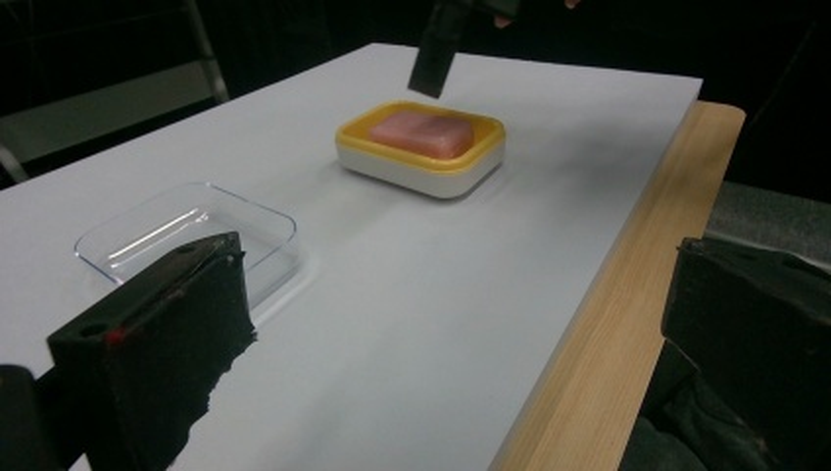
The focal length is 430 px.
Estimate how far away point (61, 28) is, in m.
1.45
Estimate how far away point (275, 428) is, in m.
0.20
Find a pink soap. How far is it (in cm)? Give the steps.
Position in the image: (428, 134)
Edges: (375, 127), (470, 141)
Apparent size = sqrt((470 - 375)**2 + (141 - 127)**2) = 96 px
True size ~ 8.0 cm
Depth = focal length * true size / apparent size = 430 * 8.0 / 96 = 35.8 cm
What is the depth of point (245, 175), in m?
0.39
